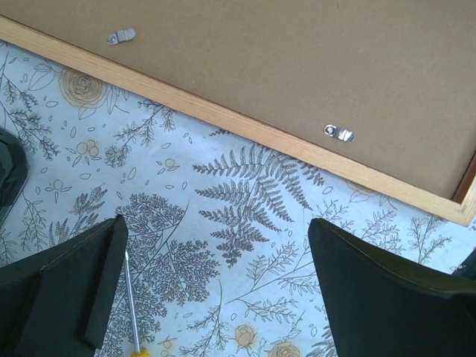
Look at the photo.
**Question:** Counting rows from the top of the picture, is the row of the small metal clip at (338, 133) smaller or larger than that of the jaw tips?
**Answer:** smaller

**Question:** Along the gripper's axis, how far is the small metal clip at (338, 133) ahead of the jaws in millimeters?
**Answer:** 104

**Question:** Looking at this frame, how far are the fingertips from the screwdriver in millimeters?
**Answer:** 178

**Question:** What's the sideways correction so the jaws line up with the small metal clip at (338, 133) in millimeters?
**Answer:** right by 91

